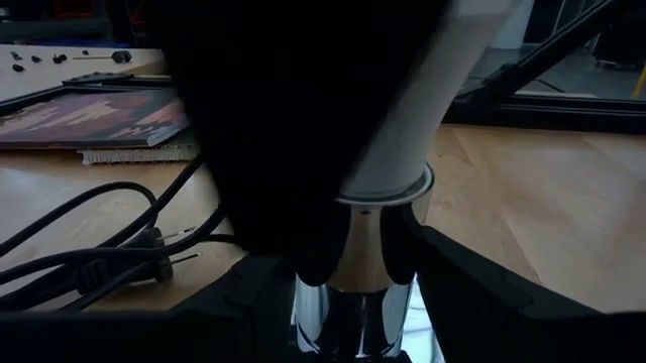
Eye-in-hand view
Is the plug at pixel <101, 264> still farther away than 1 centimeter along the line the tool tip is pointing?
Answer:
yes
how far sideways is the plug at pixel <101, 264> from the tool tip
Measure in centimeters.
Answer:
11.0 centimeters left
State the up/down offset of the plug at pixel <101, 264> from the gripper's pointing line in the tool frame. Measure in centimeters.
Answer:
2.8 centimeters down
